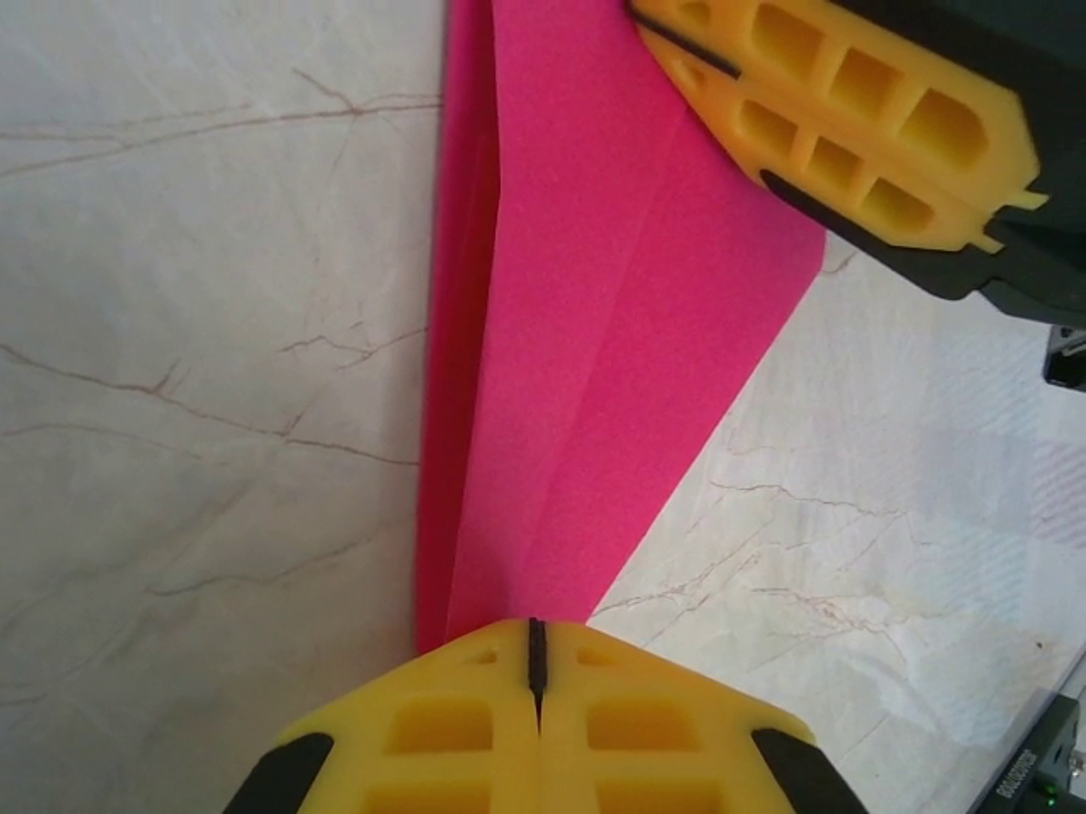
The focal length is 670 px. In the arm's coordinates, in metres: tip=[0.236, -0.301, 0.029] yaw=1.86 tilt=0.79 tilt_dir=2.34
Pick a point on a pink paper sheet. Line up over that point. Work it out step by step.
Pink paper sheet: at (608, 306)
Going straight down, the gripper lands at: (483, 631)
Error right in the image ≈ 0.022 m
Error up in the image ≈ 0.050 m
Image right, in the arm's axes = (cos(yaw), sin(yaw)) = (cos(1.86), sin(1.86)) = (-0.285, 0.958)
Image up, in the arm's axes = (-sin(yaw), cos(yaw)) = (-0.958, -0.285)
Move = error right × image right + error up × image up = 0.022 × (-0.285, 0.958) + 0.050 × (-0.958, -0.285) = (-0.054, 0.007) m
Target = tip + move = (0.236, -0.301) + (-0.054, 0.007) = (0.182, -0.294) m
Length of the move = √((-0.054)² + 0.007²) = 0.054 m
Lined up before moving (within 0.02 m)? 0.054 ≥ 0.02, so no
